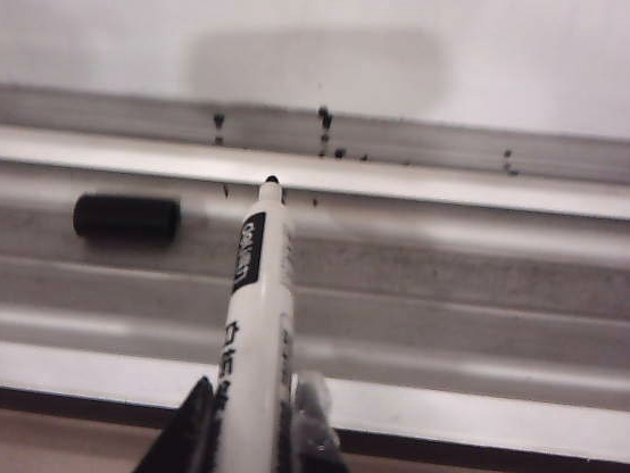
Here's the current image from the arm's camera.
(1) Of the two, the whiteboard tray and the marker, which one is farther back?
Solution: My answer is the whiteboard tray.
(2) how long the loose black cap is?
Solution: I'd say 4 cm.
(3) What's the camera depth reading for the loose black cap?
Solution: About 18 cm.
